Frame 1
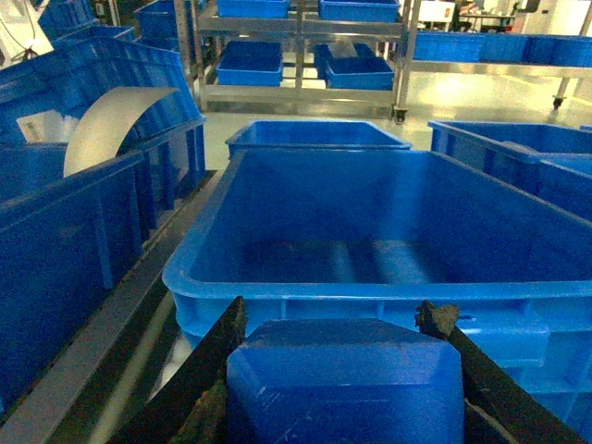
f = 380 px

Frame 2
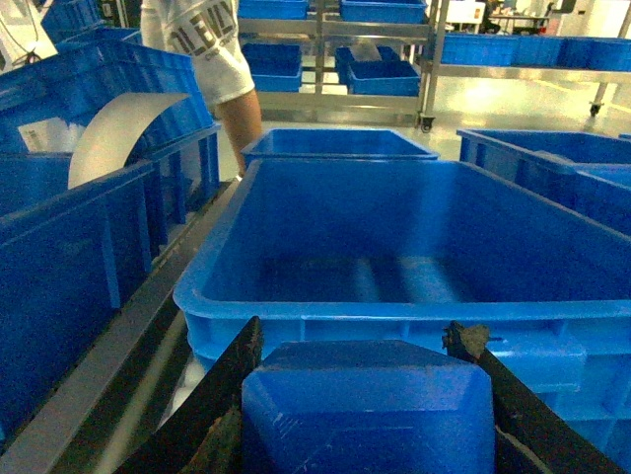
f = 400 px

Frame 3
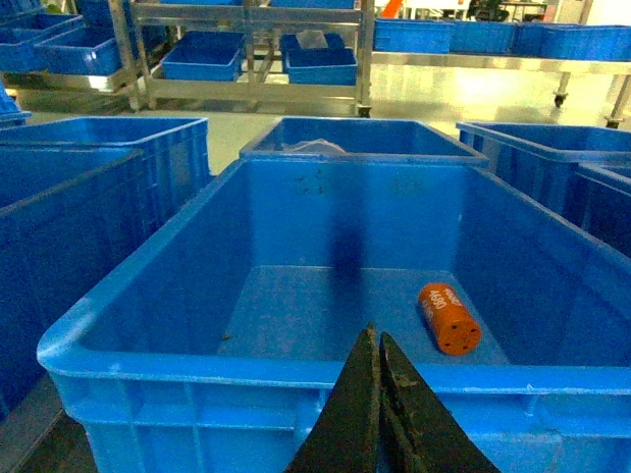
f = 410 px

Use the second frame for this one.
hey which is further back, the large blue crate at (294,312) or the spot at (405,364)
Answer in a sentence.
Of the large blue crate at (294,312) and the spot at (405,364), the camera is farther from the large blue crate at (294,312).
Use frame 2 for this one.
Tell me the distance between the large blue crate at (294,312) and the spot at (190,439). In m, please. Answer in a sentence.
The direct distance between the large blue crate at (294,312) and the spot at (190,439) works out to 0.131 metres.
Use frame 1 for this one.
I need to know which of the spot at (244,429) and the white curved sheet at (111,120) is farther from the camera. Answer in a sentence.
Depth comparison of the spot at (244,429) and the white curved sheet at (111,120): the farther is the white curved sheet at (111,120).
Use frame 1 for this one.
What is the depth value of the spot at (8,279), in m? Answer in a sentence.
The z-distance from the camera to the spot at (8,279) is 0.303 metres.
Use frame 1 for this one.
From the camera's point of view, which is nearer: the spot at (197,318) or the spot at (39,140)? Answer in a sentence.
Between the spot at (197,318) and the spot at (39,140), the one more in the foreground is the spot at (197,318).
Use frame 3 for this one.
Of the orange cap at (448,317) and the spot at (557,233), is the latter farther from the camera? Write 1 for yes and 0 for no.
0
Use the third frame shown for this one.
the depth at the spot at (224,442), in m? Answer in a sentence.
Relative to the camera, the spot at (224,442) sits at a depth of 0.176 metres.
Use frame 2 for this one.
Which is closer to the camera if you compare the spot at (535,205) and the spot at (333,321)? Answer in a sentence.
Comparing how far the spot at (535,205) and the spot at (333,321) are from the camera, the nearer is the spot at (333,321).
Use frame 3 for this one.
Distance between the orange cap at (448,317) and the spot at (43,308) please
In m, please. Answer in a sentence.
The estimated distance from the spot at (43,308) to the orange cap at (448,317) is 0.383 metres.
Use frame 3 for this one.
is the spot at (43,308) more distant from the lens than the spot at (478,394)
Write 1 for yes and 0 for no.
1
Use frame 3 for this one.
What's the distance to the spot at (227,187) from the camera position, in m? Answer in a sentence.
From the lens, the spot at (227,187) is about 0.443 metres away.
